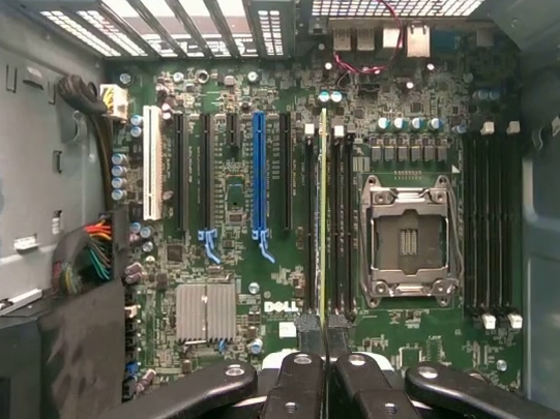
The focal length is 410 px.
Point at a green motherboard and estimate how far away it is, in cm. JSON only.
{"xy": [231, 337], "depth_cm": 31.2}
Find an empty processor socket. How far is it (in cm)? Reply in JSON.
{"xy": [407, 243], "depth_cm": 31.8}
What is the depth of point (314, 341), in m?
0.13
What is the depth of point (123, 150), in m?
0.32
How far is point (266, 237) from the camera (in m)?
0.31
